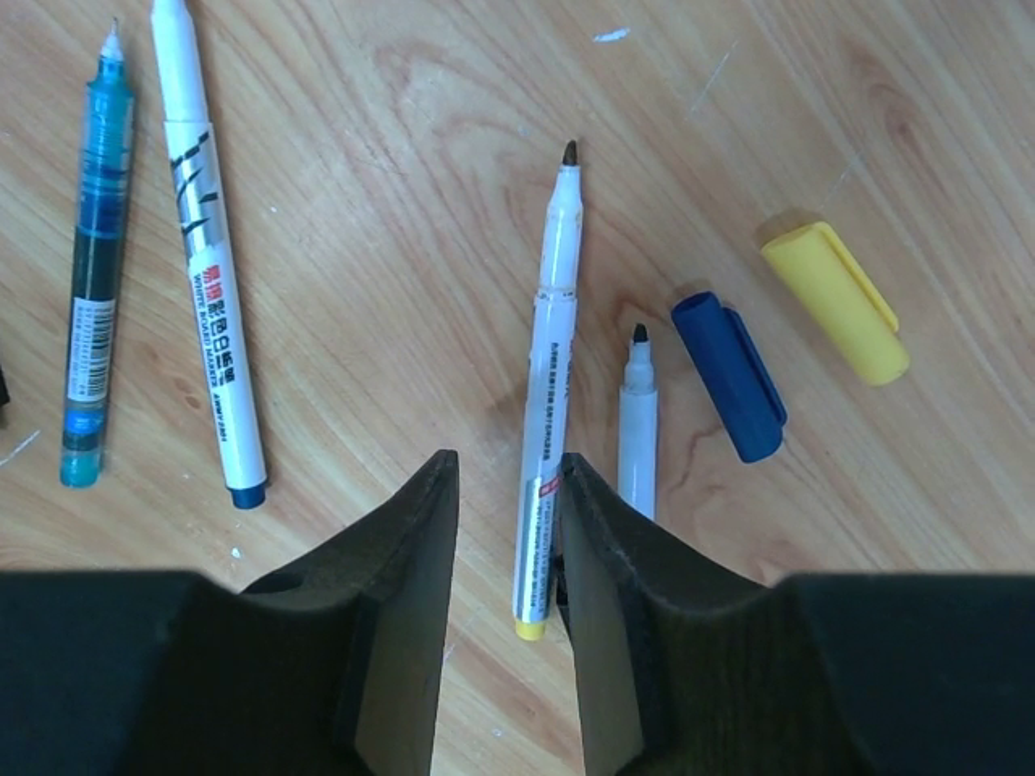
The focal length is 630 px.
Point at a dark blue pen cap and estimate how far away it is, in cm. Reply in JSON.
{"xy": [730, 375], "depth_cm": 14.4}
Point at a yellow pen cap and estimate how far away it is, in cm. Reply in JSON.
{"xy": [833, 301], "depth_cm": 13.6}
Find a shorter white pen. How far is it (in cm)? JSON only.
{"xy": [637, 430], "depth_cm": 15.4}
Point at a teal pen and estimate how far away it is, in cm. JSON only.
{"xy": [92, 257], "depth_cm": 15.1}
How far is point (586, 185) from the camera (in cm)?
14.1
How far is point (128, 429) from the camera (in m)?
0.179
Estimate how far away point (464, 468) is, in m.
0.172
